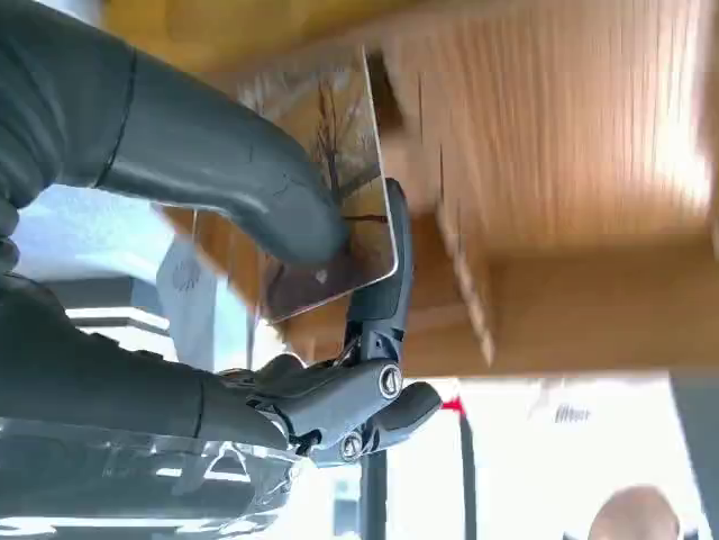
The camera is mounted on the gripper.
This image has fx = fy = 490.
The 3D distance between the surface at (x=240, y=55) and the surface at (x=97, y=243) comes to 2.76 meters.
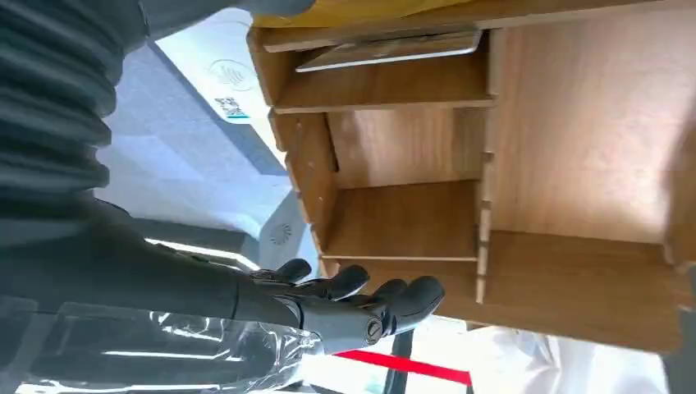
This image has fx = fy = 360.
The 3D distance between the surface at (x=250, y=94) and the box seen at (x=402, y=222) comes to 0.14 meters.
